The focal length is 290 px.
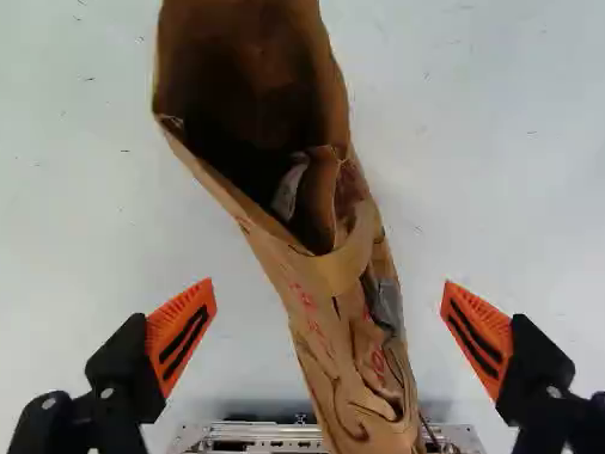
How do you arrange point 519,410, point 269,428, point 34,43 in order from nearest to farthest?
point 519,410, point 34,43, point 269,428

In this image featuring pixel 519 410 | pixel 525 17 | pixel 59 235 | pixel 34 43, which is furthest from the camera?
pixel 59 235

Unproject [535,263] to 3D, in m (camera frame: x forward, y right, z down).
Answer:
(0.423, 0.373, 0.059)

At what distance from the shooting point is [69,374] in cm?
60.9

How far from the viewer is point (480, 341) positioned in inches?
5.03

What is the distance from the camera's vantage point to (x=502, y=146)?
0.365 metres

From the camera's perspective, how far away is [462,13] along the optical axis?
31.6cm

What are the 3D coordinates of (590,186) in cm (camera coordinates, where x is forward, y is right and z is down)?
(37.1, 41.6, -5.8)

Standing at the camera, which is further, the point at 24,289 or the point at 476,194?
the point at 24,289

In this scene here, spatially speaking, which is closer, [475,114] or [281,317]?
[475,114]

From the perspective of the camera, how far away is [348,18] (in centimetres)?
33.3

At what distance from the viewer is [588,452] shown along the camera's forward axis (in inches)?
3.52

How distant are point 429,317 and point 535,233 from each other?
8.40 inches

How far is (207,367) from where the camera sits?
0.568 meters

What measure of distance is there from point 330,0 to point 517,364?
15.48 inches

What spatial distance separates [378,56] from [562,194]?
329mm

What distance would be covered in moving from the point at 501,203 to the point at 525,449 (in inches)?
15.77

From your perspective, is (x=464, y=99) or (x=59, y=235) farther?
(x=59, y=235)

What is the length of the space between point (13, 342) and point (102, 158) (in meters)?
0.458

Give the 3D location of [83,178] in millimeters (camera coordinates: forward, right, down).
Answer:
(446, -322, -71)

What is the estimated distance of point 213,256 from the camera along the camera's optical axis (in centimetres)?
47.3

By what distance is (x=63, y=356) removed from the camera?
0.591m

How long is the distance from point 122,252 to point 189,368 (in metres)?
0.260
